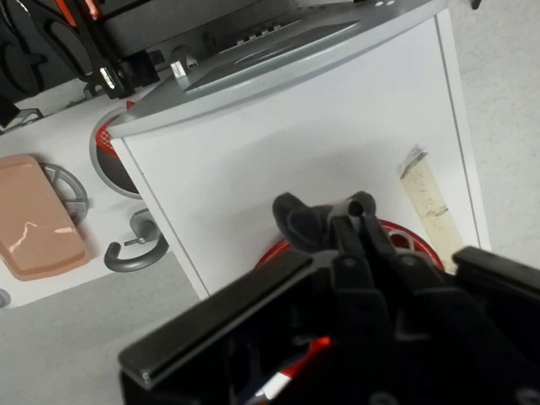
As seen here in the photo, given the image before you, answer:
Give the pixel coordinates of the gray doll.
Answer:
[297,221]

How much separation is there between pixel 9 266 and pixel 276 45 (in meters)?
0.67

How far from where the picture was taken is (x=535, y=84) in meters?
1.13

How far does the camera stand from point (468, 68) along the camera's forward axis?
1105 millimetres

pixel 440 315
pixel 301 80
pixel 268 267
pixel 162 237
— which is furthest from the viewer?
pixel 162 237

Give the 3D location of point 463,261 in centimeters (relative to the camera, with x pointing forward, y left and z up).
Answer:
(12.5, -5.9, -1.8)

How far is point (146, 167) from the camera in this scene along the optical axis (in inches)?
12.56

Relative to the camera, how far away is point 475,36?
1069 millimetres

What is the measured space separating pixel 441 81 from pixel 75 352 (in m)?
1.53

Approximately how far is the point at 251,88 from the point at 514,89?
3.790 feet

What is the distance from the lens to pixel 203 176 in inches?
12.81

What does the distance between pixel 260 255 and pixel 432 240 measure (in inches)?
5.91

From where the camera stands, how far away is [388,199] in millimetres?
339

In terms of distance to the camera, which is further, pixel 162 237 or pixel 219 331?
pixel 162 237

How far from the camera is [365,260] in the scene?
0.421 ft

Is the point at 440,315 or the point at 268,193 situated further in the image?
the point at 268,193

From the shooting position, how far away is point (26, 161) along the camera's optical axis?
681mm

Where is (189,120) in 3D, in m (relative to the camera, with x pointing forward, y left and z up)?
(0.306, 0.059, 0.061)

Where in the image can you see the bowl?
[429,248]
